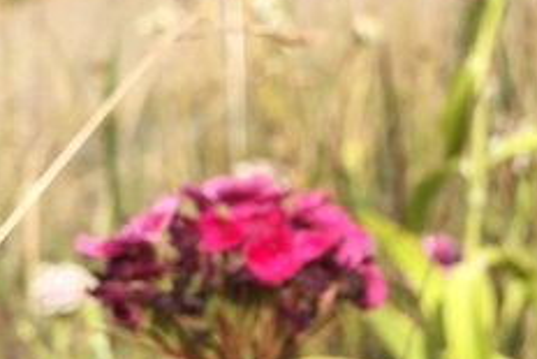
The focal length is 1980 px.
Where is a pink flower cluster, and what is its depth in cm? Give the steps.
Location: (234, 258)
Endpoints: (79, 251), (371, 248)
Size in pixels = sqrt((371 - 79)^2 + (251 - 248)^2) = 292 px
Actual size ≈ 7.1 cm
Depth = focal length * actual size / size in pixels = 1980 * 7.1 / 292 = 48.1 cm
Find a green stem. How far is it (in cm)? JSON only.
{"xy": [477, 82], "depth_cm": 62.0}
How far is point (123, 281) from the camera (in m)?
0.481
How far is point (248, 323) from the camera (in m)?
0.476
